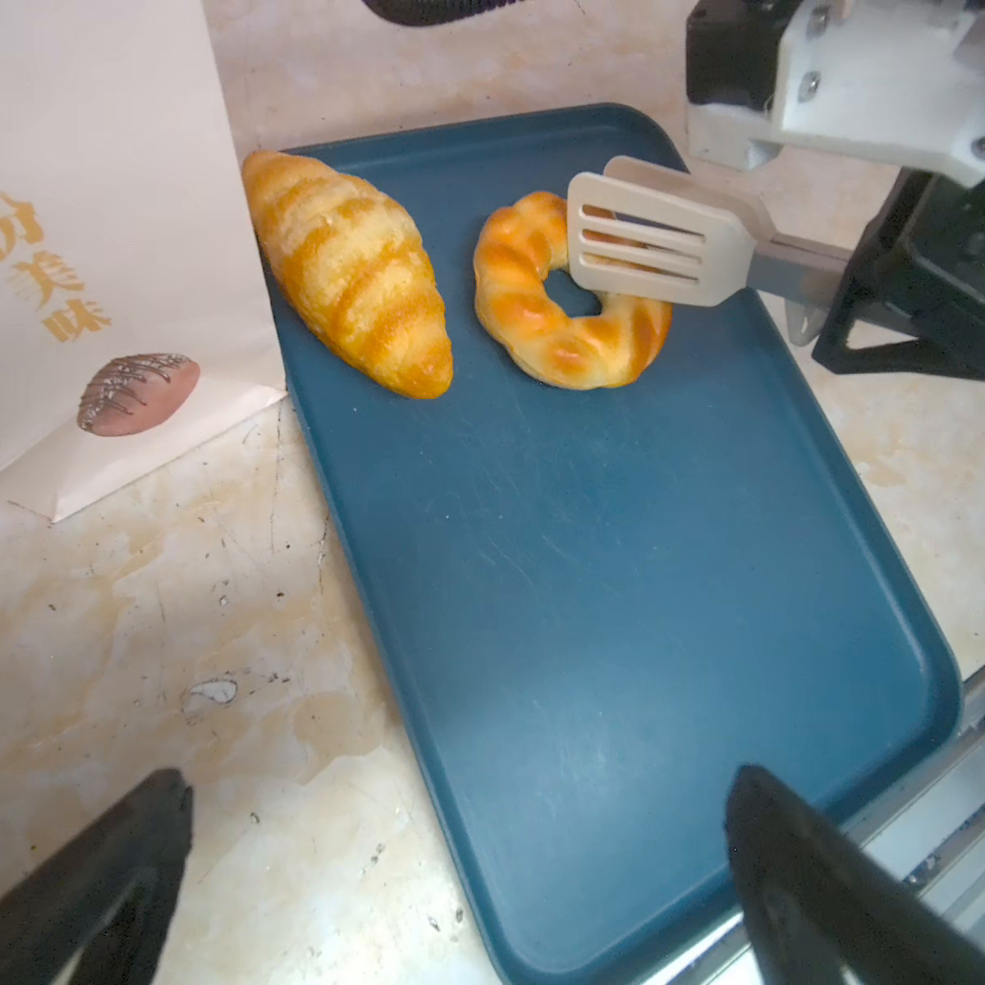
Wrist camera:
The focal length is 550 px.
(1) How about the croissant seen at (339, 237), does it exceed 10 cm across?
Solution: no
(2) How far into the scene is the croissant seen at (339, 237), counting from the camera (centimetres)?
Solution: 23.1 cm
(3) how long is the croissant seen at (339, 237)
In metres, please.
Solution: 0.111 m
